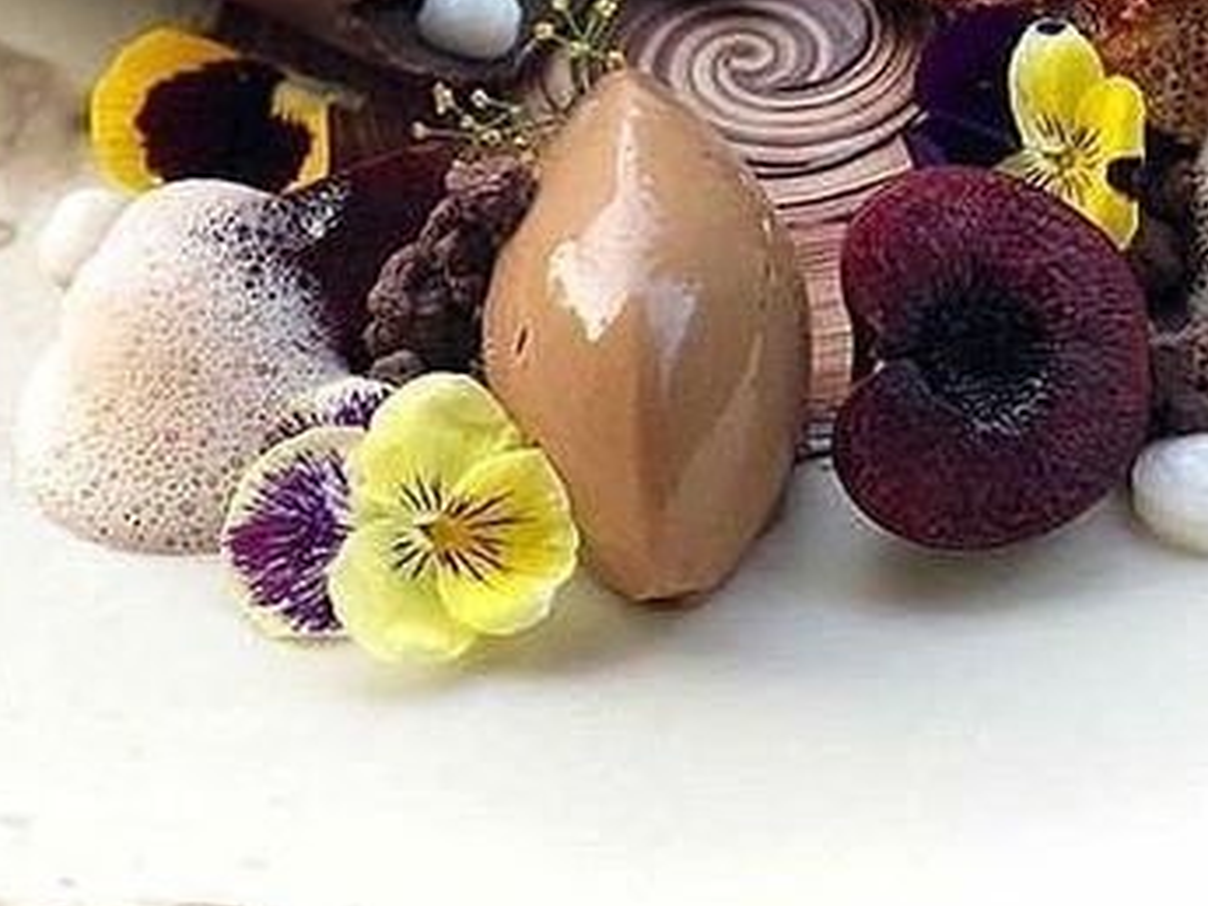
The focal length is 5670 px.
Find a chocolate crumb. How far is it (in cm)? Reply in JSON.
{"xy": [446, 271], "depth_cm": 39.8}
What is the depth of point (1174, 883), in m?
0.367
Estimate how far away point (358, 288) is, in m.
0.407
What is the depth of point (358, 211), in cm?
40.8
